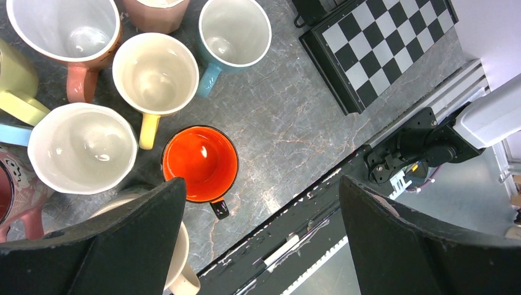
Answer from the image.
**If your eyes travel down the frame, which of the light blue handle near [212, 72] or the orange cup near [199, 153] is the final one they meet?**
The orange cup.

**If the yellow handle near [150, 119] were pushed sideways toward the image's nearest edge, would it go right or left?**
Left.

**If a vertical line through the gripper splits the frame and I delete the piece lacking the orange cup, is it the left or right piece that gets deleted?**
Right.

